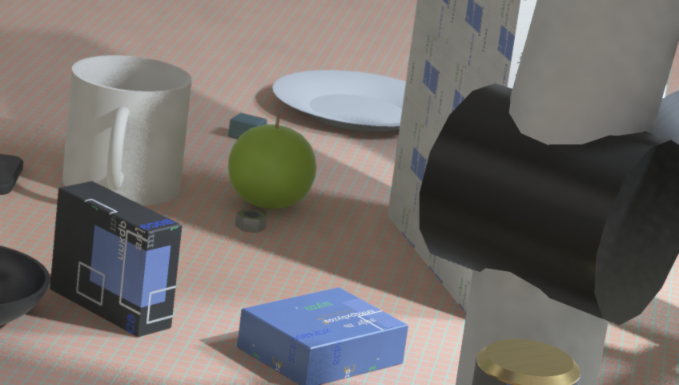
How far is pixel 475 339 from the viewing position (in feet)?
4.102

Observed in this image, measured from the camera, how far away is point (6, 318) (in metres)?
1.408

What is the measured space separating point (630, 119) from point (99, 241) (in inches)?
15.87

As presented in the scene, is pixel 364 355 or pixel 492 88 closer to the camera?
pixel 492 88

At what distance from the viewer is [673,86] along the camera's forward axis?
2.140m

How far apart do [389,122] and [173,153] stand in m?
0.295

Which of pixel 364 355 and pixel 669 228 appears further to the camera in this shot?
pixel 364 355

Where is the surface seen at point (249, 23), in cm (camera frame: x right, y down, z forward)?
(-8.5, -16.0, 216.3)

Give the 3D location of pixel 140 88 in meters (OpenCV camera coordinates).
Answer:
(-0.150, -0.078, 1.724)

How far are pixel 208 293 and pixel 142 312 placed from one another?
95 mm

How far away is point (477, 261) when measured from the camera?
48.62 inches

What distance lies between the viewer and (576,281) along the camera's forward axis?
1190 mm

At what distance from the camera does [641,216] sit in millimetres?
1205

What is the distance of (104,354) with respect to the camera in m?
1.416

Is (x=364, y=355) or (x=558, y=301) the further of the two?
(x=364, y=355)

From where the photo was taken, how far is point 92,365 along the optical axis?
140.0 cm

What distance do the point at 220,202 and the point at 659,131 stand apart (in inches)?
14.00
